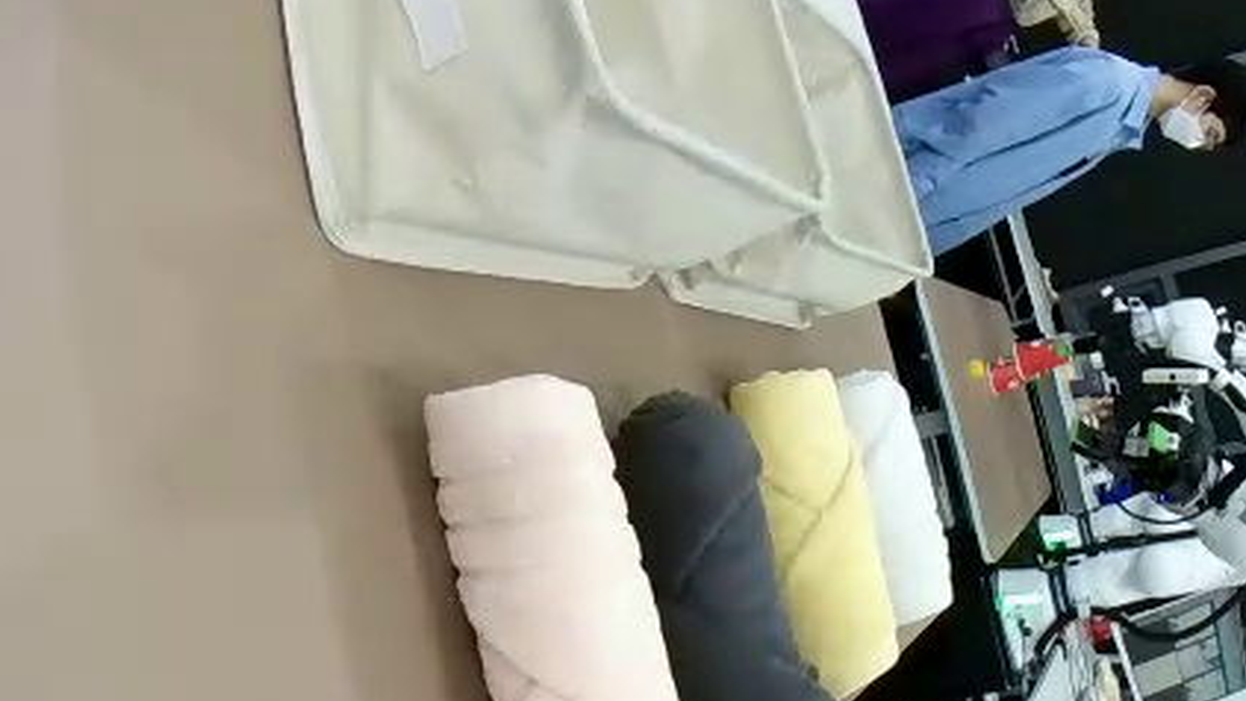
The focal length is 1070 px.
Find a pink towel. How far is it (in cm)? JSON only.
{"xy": [546, 552], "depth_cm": 40.3}
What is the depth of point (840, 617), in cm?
70.3
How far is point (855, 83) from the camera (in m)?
0.889
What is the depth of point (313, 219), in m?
0.397
